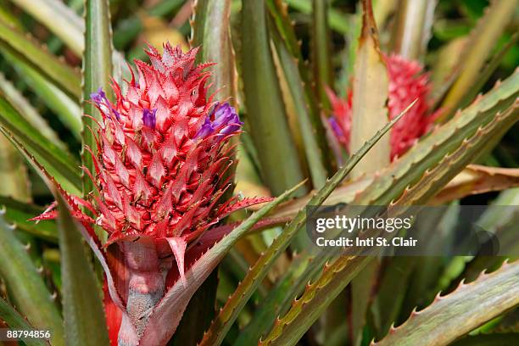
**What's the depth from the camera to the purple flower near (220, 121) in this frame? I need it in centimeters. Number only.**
47.8

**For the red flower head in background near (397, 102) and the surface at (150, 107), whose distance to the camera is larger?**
red flower head in background near (397, 102)

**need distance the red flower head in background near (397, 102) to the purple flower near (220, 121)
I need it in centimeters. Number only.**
28.4

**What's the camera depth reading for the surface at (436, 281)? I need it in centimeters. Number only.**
77.4

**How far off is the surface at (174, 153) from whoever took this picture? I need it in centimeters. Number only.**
46.2

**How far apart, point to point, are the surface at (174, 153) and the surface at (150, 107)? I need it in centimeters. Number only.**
2.9

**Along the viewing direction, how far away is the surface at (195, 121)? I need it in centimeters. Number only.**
46.8

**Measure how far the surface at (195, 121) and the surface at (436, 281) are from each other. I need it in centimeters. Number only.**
37.7

